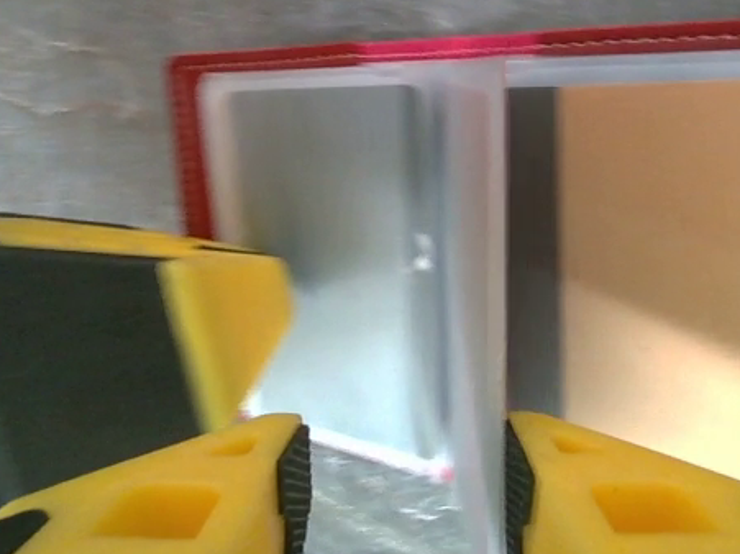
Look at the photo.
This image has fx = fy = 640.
Q1. What is the full left/right, up/down, forward/back move of the jaws toward the tan credit card near (671, 263)?
[A] left: 4.8 centimetres / up: 1.2 centimetres / forward: 2.9 centimetres [B] right: 4.8 centimetres / up: 1.2 centimetres / forward: 2.9 centimetres
A1. [B] right: 4.8 centimetres / up: 1.2 centimetres / forward: 2.9 centimetres

